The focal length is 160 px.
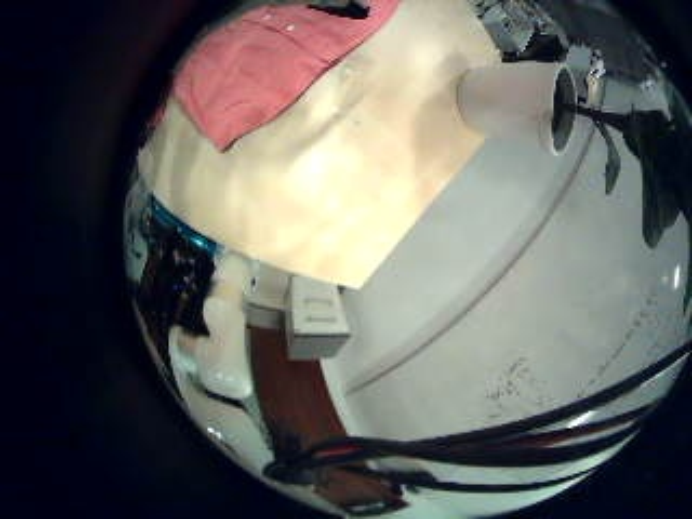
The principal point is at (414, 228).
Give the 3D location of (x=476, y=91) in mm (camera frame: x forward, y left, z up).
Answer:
(243, -120, 267)

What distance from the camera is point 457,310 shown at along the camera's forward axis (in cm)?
71.2

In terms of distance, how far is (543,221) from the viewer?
0.603m

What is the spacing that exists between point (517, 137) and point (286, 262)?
0.553 metres

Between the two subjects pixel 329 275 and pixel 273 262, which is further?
pixel 329 275

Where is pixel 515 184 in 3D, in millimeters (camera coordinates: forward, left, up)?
(729, -512, 223)

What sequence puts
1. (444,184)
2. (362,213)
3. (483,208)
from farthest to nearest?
(483,208) → (444,184) → (362,213)

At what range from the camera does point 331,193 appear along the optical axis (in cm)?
28.6

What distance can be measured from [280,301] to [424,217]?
1656 millimetres

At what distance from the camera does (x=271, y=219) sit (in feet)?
0.802

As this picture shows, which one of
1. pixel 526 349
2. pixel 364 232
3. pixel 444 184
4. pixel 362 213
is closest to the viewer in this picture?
pixel 362 213

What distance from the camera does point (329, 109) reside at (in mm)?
206

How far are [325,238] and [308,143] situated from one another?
19.8 centimetres

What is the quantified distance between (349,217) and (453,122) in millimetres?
316

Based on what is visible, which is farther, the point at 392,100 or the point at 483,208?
the point at 483,208

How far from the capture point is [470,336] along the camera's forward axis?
613mm

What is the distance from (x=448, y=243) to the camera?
2.832ft

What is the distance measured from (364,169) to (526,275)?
698mm

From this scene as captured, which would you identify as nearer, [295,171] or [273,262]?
[295,171]

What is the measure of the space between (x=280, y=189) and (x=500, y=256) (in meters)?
0.798

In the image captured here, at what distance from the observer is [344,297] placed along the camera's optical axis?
4.244 ft

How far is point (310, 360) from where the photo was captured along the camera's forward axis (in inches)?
36.72

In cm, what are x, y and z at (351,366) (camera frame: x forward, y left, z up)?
(95.6, 49.4, -106.6)
